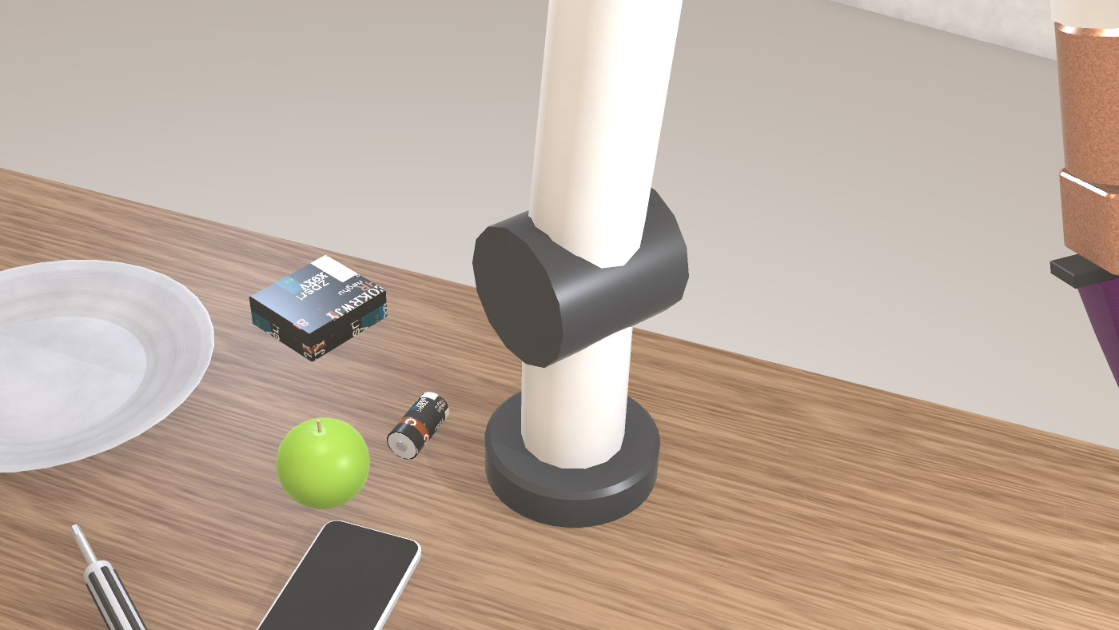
Input: Is the spot at [613, 310] or the battery at [418, 425] the nearer one?
[A] the battery at [418, 425]
[B] the spot at [613, 310]
Output: [B] the spot at [613, 310]
Input: From where the camera stands, is the spot at [193, 91] or the spot at [156, 402] closer?
[A] the spot at [156, 402]
[B] the spot at [193, 91]
Output: [A] the spot at [156, 402]
Input: Can you measure the spot at [613, 310] to the battery at [418, 425]?
[A] 0.215 m
[B] 0.680 m
[C] 0.382 m
Output: [A] 0.215 m
Input: Check the photo: how much farther is the spot at [749, 180] than the box at [318, 307]?
[A] 0.888 m
[B] 1.850 m
Output: [B] 1.850 m
Input: Find the real distance, not the image one, between the spot at [749, 180] and the box at [318, 307].
[A] 1.968 m
[B] 6.177 m
[C] 3.487 m
Output: [A] 1.968 m
Input: Depth comparison between the spot at [79, 116] and the spot at [259, 361]: which is farther?
[A] the spot at [259, 361]
[B] the spot at [79, 116]
Output: [B] the spot at [79, 116]
Input: How far is the spot at [210, 224] from me, looking through this camera?
[A] 0.783 m
[B] 1.239 m
Output: [B] 1.239 m
